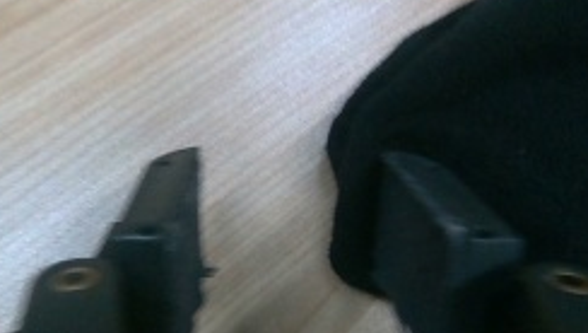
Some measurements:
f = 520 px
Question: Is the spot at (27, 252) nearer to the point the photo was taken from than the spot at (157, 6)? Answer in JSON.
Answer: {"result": true}

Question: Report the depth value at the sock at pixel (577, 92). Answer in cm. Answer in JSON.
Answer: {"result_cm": 12.3}

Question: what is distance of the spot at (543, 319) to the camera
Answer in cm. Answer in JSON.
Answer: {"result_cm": 6.3}

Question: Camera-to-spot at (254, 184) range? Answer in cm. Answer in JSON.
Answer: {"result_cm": 11.8}

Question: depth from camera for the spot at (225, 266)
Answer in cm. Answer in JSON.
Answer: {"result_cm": 11.2}

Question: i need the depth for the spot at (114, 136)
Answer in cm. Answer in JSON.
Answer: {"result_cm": 11.9}

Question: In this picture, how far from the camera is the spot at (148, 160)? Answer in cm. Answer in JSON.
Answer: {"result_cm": 11.8}

